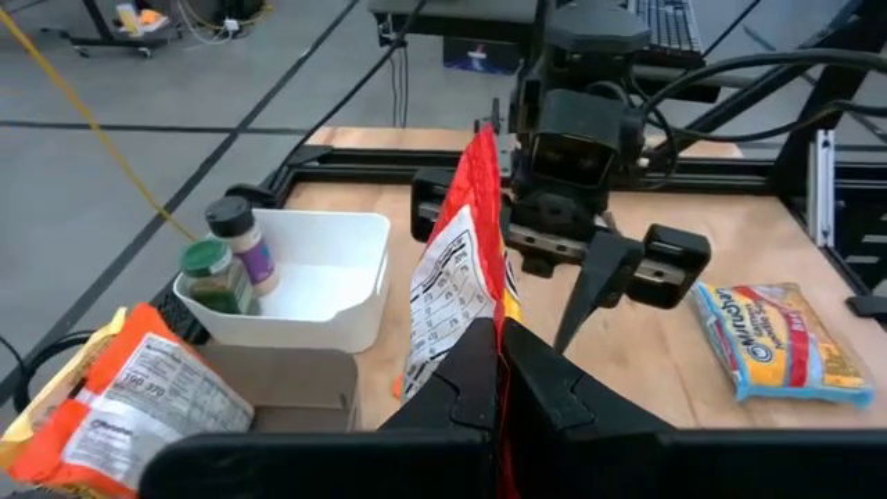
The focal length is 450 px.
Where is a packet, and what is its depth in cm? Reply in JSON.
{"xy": [783, 361], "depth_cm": 39.6}
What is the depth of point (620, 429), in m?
0.06
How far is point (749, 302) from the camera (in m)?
0.44
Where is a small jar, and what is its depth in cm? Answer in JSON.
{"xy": [229, 212], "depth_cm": 44.7}
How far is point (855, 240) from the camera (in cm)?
67.0
